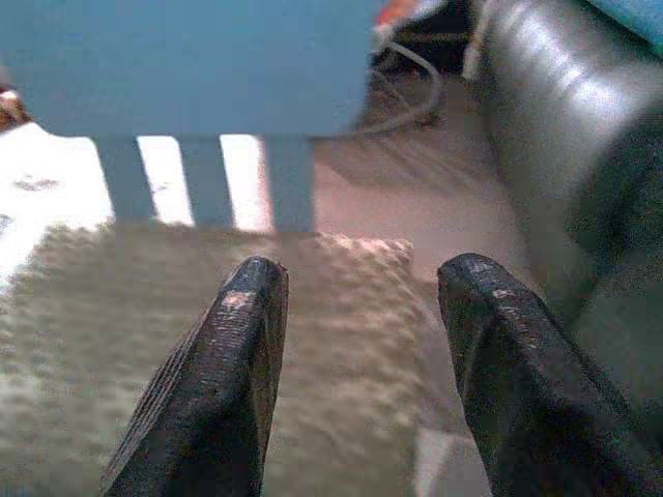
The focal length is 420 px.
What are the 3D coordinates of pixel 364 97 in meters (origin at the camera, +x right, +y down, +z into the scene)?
(0.026, -0.136, 0.383)

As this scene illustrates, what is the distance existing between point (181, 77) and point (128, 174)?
128mm

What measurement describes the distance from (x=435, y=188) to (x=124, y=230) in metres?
0.794

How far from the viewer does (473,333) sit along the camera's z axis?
0.083m

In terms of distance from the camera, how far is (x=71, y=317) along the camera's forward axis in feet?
1.292

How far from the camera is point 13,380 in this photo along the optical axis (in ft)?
1.148

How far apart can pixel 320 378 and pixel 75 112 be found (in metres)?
0.348

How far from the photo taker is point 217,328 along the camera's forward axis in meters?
0.068

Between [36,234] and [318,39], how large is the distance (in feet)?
1.239

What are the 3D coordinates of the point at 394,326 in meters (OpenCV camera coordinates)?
(0.052, 0.069, 0.371)

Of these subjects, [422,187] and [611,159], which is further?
[422,187]

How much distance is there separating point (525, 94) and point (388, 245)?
47.8 cm

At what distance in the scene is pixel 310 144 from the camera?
1.361 feet

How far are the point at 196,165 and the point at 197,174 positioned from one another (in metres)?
0.010

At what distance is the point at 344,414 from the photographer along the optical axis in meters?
0.316

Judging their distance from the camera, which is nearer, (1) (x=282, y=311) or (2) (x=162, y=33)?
(1) (x=282, y=311)

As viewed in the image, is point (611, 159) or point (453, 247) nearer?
point (611, 159)

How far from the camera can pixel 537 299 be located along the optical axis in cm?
7.6

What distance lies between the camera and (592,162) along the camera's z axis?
0.488m

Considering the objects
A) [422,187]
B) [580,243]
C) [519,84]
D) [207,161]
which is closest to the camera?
[207,161]

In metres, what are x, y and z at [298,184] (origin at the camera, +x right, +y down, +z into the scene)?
(-0.037, -0.065, 0.434)

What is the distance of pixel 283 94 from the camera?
1.261ft

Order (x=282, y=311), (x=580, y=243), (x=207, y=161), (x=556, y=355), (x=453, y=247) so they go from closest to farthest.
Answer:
(x=556, y=355)
(x=282, y=311)
(x=207, y=161)
(x=580, y=243)
(x=453, y=247)
